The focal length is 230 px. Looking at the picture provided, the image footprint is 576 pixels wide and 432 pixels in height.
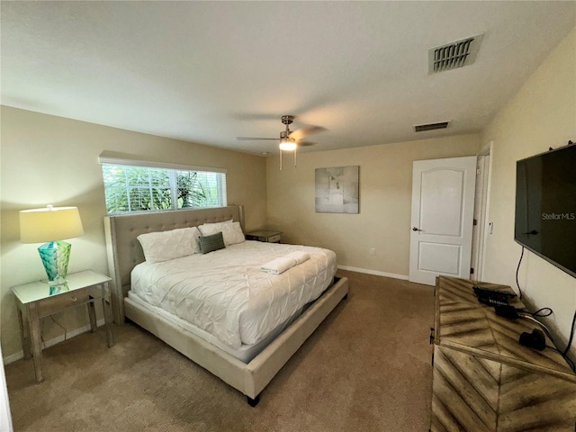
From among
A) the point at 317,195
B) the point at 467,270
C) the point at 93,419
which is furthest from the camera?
the point at 317,195

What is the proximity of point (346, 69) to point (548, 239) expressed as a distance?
4.88 feet

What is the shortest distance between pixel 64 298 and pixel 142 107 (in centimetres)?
186

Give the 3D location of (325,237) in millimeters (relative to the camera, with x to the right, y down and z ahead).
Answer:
(760, 431, 4660)

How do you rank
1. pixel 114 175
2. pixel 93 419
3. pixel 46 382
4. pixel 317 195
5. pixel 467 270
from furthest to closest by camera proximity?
pixel 317 195 → pixel 467 270 → pixel 114 175 → pixel 46 382 → pixel 93 419

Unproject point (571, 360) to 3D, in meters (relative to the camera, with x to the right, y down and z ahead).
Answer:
(1.33, 0.68, 1.07)

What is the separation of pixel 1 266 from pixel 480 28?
3.93 m

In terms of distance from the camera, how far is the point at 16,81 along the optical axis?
1624 mm

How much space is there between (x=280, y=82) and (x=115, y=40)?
970 mm

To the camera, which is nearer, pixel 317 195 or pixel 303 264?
pixel 303 264

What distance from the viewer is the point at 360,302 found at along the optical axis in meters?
3.16

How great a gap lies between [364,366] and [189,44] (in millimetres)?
2685

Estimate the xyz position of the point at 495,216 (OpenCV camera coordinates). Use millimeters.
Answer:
(2079, 5, 2295)

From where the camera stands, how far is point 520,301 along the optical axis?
1.56 meters

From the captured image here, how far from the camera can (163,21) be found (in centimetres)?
107

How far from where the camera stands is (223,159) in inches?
163

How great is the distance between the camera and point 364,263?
4316mm

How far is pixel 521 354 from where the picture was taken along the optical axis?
41.8 inches

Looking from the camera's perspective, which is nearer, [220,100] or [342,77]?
[342,77]

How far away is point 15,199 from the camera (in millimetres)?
2117

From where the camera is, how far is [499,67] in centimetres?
151

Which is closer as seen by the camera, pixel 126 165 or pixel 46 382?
pixel 46 382

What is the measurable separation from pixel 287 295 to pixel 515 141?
2.28 meters
